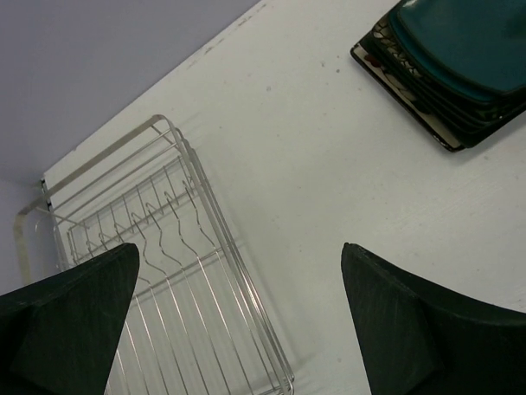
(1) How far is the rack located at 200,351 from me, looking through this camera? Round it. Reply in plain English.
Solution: Estimated at 0.48 m.
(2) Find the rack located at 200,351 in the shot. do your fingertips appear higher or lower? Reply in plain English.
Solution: The fingertips are higher in the shot.
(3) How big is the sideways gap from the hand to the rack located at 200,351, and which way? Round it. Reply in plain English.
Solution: Something like 0.07 m to the left.
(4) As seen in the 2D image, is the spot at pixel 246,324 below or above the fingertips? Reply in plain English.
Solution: In the 2D image, the spot at pixel 246,324 is below the fingertips.
